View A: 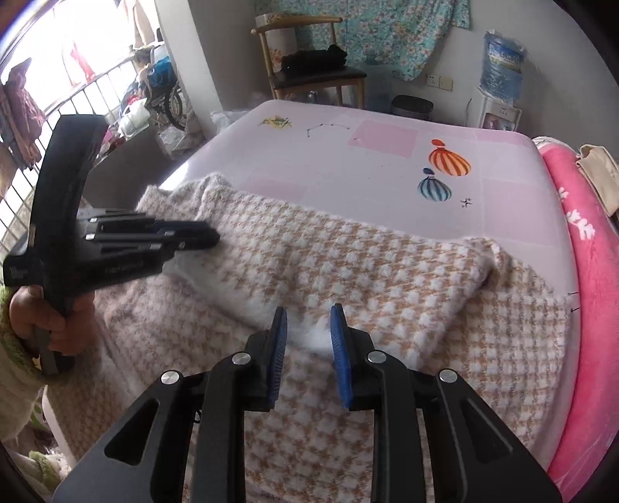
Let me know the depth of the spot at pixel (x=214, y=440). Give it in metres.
0.042

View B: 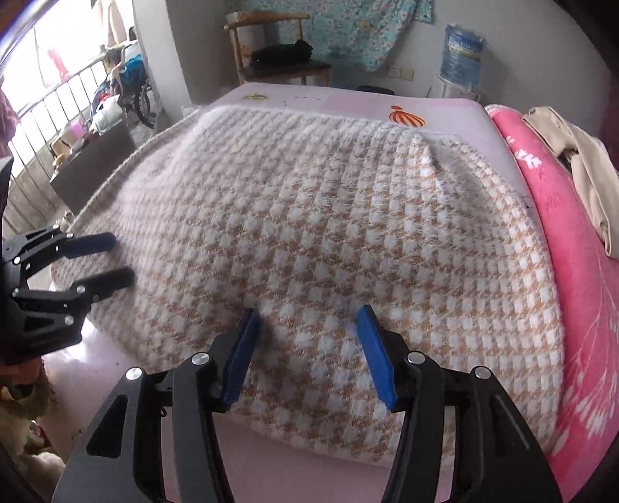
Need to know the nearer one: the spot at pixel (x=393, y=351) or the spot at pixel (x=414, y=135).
spot at pixel (x=393, y=351)

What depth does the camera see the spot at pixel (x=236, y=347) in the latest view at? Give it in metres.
0.084

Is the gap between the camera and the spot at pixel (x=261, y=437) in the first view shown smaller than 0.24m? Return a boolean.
true

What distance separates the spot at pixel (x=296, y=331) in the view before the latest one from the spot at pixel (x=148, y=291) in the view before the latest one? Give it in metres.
0.138

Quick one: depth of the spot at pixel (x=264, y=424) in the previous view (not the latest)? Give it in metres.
0.102

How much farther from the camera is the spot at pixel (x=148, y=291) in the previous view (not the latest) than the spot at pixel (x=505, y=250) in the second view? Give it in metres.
0.053

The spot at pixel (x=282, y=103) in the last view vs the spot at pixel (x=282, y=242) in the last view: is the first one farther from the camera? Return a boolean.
true

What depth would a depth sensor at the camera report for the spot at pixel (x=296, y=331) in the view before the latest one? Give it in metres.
0.134

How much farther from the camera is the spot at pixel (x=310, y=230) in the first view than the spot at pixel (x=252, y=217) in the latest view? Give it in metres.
0.033

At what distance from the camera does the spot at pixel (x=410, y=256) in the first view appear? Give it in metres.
0.153

